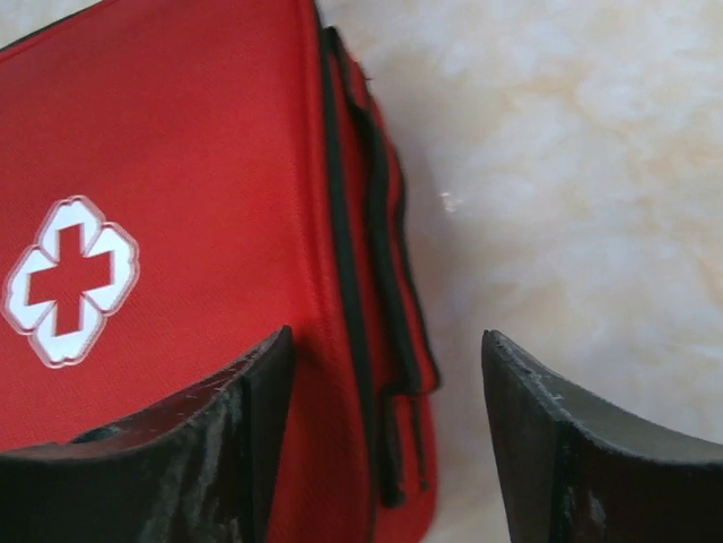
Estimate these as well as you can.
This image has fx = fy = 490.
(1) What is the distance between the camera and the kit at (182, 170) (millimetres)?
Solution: 183 millimetres
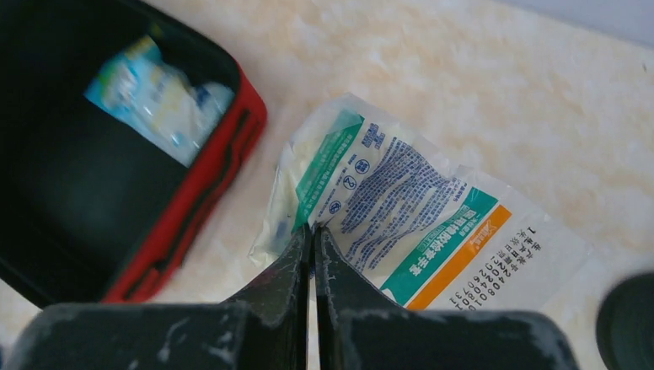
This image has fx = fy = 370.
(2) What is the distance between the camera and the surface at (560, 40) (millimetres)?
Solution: 358 millimetres
